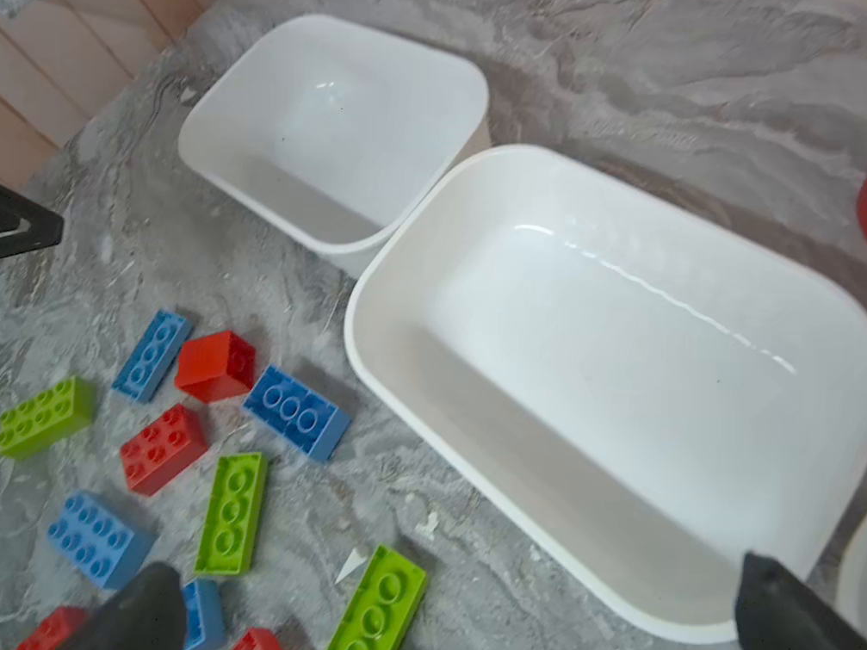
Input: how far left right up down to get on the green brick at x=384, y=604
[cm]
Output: 4.4 centimeters to the left; 19.6 centimeters down
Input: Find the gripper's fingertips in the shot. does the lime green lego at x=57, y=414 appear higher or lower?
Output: higher
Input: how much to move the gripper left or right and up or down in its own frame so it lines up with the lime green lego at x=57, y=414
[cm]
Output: 30.1 centimeters to the left; 19.1 centimeters down
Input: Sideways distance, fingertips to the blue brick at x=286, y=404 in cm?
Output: 11.7 centimeters to the left
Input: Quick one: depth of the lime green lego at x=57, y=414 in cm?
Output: approx. 42.3 centimeters
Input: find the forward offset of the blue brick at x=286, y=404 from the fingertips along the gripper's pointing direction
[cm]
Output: approx. 23.0 centimeters
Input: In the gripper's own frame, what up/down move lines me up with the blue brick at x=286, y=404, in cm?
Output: 15.0 centimeters down
